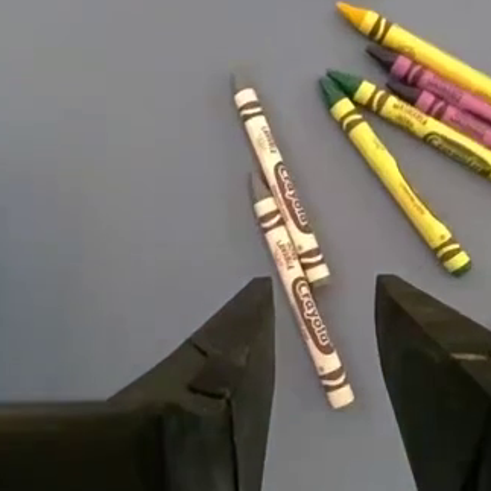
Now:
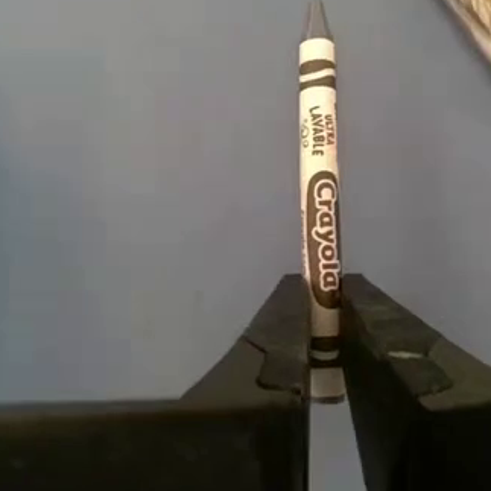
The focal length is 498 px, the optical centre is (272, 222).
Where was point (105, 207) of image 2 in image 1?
[86, 301]
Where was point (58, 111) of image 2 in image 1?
[44, 220]
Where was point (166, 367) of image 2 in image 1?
hidden
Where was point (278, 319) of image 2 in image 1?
on the gripper
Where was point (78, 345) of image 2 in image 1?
hidden
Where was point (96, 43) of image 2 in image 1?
[79, 166]
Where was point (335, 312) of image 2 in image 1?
on the gripper
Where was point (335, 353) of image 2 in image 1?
on the gripper
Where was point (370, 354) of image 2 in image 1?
on the gripper
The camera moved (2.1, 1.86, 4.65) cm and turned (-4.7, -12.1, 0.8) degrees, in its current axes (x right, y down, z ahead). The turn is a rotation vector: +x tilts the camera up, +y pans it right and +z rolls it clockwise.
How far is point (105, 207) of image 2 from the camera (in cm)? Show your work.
In image 1: (86, 301)
Lens distortion: small
Corrected for the turn = (86, 301) rotated by (4.7, 12.1, -0.8) degrees = (201, 258)
Disparity in x = 201 - 105 = 96 px
Pixels from centre = 201 - 272 = -71 px
Depth = (focal length × move right - pixels from centre × move ahead) / disparity = (498 × 2.1 - (-71) × 4.65) / 96 = (1045.8 - (-330.15)) / 96 = 1375.95 / 96 = 14.3 cm
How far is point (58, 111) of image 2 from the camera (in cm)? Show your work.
In image 1: (44, 220)
Lens distortion: small
Corrected for the turn = (44, 220) rotated by (4.7, 12.1, -0.8) degrees = (161, 183)
Disparity in x = 161 - 58 = 103 px
Pixels from centre = 161 - 272 = -111 px
Depth = (focal length × move right - pixels from centre × move ahead) / disparity = (498 × 2.1 - (-111) × 4.65) / 103 = (1045.8 - (-516.15)) / 103 = 1561.95 / 103 = 15.2 cm
